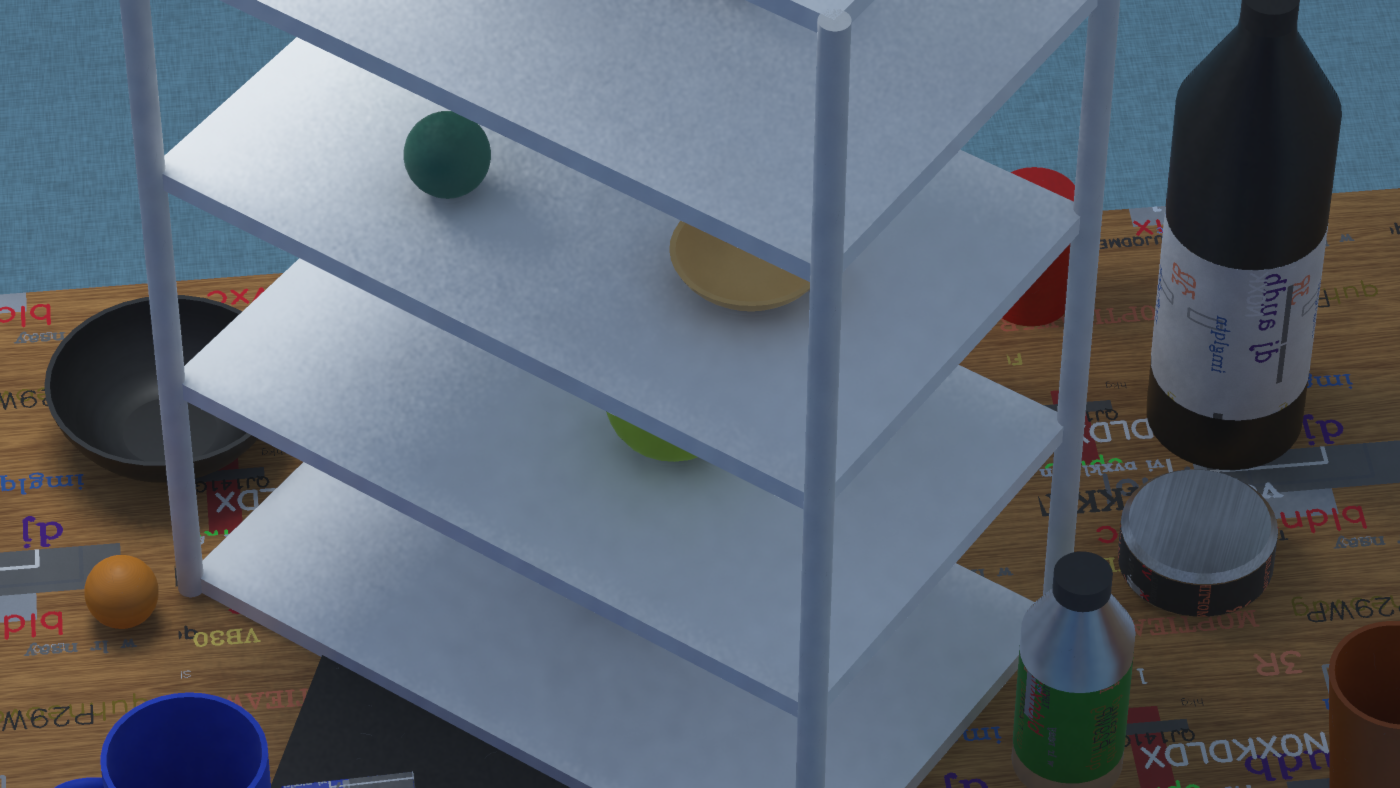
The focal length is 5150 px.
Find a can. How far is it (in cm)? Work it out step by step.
Pixel: (1197, 543)
Edge pixels: (1120, 533), (1275, 553)
Apparent size = √((1275 - 1120)² + (553 - 533)²) = 156 px
True size ≈ 8.4 cm
Depth = focal length · true size / apparent size = 5150 · 8.4 / 156 = 277.3 cm
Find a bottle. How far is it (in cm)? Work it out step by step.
Pixel: (1073, 680)
Edge pixels: (1018, 666), (1131, 675)
Apparent size = √((1131 - 1018)² + (675 - 666)²) = 113 px
True size ≈ 5.8 cm
Depth = focal length · true size / apparent size = 5150 · 5.8 / 113 = 264.3 cm
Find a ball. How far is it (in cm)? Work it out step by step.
Pixel: (121, 591)
Edge pixels: (84, 592), (158, 592)
Apparent size = 158 - 84 = 74 px
True size ≈ 3.9 cm
Depth = focal length · true size / apparent size = 5150 · 3.9 / 74 = 271.4 cm
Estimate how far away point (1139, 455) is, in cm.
287.2
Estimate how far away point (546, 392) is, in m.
2.677
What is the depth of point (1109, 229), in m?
2.999
